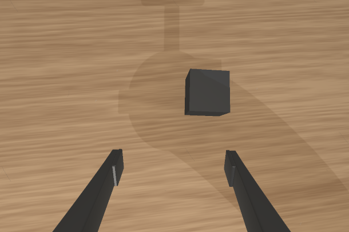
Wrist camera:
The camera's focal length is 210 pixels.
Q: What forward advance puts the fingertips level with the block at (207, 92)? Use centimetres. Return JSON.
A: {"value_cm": 6.8}
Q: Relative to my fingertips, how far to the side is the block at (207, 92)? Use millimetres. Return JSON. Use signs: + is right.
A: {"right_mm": 30}
